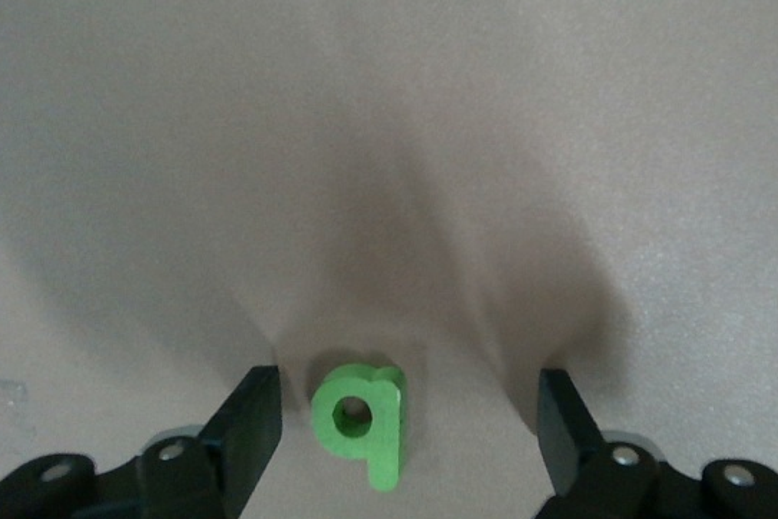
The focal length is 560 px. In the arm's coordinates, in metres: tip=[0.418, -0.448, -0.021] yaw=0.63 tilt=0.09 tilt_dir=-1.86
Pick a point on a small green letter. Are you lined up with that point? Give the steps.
Small green letter: pixel (354, 437)
Where the gripper would land: (408, 411)
Offset right in the picture ≈ -0.011 m
Offset up in the picture ≈ 0.003 m
Picture right, in the arm's axes = (cos(yaw), sin(yaw)) = (cos(0.63), sin(0.63)) = (0.808, 0.589)
Picture up, in the arm's axes = (-sin(yaw), cos(yaw)) = (-0.589, 0.808)
Move = offset right * picture right + offset up * picture up = -0.011 * (0.808, 0.589) + 0.003 * (-0.589, 0.808) = (-0.011, -0.004) m
Goal = tip + move = (0.418, -0.448) + (-0.011, -0.004) = (0.407, -0.452) m
Distance to move = sqrt((-0.011)^2 + (-0.004)^2) = 0.012 m
Lined up (within 0.02 m)? 0.012 < 0.02, so yes
